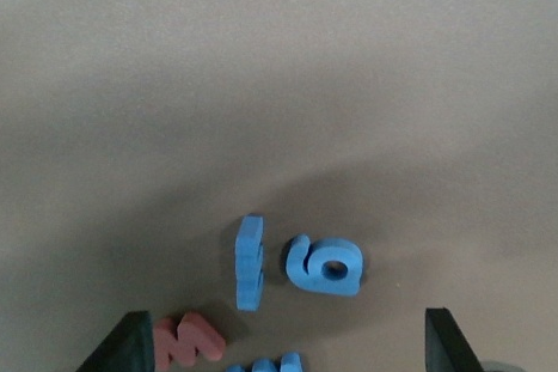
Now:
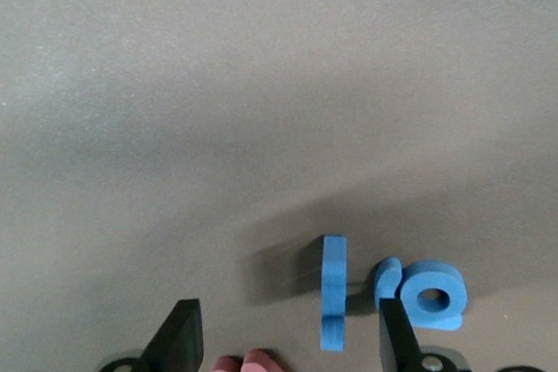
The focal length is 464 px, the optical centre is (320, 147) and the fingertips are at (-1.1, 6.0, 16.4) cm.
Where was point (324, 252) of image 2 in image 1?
[240, 230]
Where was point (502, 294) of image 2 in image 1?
[396, 266]
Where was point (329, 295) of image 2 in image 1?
[243, 264]
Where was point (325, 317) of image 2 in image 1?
[240, 282]
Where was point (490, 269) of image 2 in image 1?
[389, 245]
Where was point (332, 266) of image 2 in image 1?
[247, 241]
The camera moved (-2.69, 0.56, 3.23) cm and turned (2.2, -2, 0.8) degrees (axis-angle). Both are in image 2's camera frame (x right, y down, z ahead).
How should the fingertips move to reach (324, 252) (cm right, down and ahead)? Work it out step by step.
Match in image 1: (240, 230)
Lens distortion: small
With the camera's turn undone = (240, 230) rotated by (-2.2, 2, -0.8) degrees = (257, 249)
Shift in x = 257 − 324 = -67 px
Pixels from centre = 257 − 320 = -63 px
Depth = (focal length × move right − pixels from centre × move ahead) / shift = (464 × (-2.69) − (-63) × 3.23) / (-67) = (-1248.16 − (-203.49)) / (-67) = -1044.67 / (-67) = 15.6 cm
Right of the camera = (x − centre x) × depth / focal length = (324 − 320) × 15.6 / 464 = 0.1 cm
Down from the camera = (y − centre y) × depth / focal length = (252 − 147) × 15.6 / 464 = 3.5 cm
From the fingertips = (right, down, depth) − fingertips = (0.1, 3.5, 15.6) − (-1.1, 6.0, 16.4) = (1.2, -2.5, -0.8) cm
Would the fingertips close on that exact spot? no
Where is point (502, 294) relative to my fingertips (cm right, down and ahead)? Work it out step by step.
Match in image 1: (396, 266)
Lens distortion: small
With the camera's turn undone = (396, 266) rotated by (-2.2, 2, -0.8) degrees = (415, 285)
Shift in x = 415 − 502 = -87 px
Pixels from centre = 415 − 320 = 95 px
Depth = (focal length × move right − pixels from centre × move ahead) / shift = (464 × (-2.69) − 95 × 3.23) / (-87) = (-1248.16 − 306.85) / (-87) = -1555.01 / (-87) = 17.9 cm
Right of the camera = (x − centre x) × depth / focal length = (502 − 320) × 17.9 / 464 = 7.0 cm
Down from the camera = (y − centre y) × depth / focal length = (294 − 147) × 17.9 / 464 = 5.7 cm
From the fingertips = (right, down, depth) − fingertips = (7.0, 5.7, 17.9) − (-1.1, 6.0, 16.4) = (8.1, -0.3, 1.5) cm
Would the fingertips close on that exact spot? no
